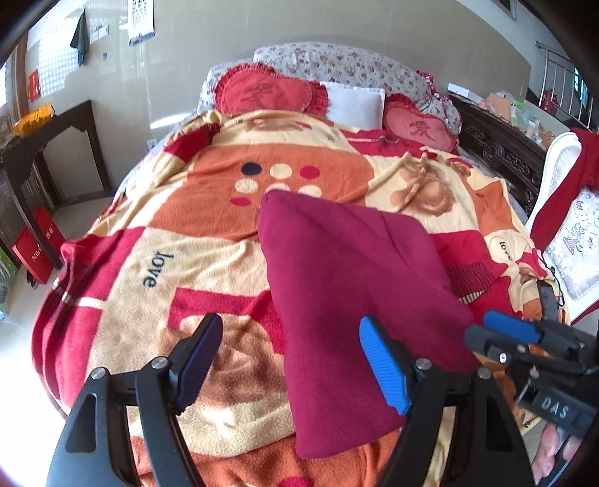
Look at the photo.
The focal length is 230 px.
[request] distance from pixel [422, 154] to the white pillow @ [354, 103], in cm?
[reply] Around 46.5 centimetres
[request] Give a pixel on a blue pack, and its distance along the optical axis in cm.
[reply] No blue pack in view
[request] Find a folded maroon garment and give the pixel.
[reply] [348, 277]
